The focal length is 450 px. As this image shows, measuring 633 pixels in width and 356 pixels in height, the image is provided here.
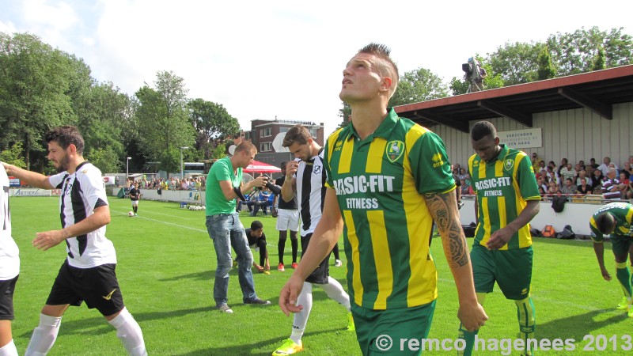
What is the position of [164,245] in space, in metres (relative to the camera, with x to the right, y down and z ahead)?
(-4.46, 1.99, 13.27)

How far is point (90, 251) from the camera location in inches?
153

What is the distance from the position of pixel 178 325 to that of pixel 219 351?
122 cm

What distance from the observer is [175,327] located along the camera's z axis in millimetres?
5781

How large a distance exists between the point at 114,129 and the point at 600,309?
273ft

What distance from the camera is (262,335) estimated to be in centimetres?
541

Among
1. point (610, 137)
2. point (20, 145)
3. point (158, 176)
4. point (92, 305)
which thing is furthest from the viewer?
point (158, 176)

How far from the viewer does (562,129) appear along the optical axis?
58.7 feet

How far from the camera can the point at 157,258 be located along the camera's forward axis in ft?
36.4

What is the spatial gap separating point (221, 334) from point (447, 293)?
3.68 m

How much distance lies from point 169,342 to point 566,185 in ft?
49.2

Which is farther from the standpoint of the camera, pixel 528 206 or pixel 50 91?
pixel 50 91

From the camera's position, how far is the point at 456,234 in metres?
2.26

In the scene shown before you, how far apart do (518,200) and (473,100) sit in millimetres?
14429

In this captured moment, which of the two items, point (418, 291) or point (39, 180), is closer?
point (418, 291)

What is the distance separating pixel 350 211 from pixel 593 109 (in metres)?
16.9

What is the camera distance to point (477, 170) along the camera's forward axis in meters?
4.78

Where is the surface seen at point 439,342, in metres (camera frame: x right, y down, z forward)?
(1.37, 1.83, 5.02)

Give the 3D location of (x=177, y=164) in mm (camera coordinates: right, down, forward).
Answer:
(-19372, -1821, 62844)

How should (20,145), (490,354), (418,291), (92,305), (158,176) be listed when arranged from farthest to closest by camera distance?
1. (158,176)
2. (20,145)
3. (490,354)
4. (92,305)
5. (418,291)

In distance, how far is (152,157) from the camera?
244ft

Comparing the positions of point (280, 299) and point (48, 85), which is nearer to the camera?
point (280, 299)

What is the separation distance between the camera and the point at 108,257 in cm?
400
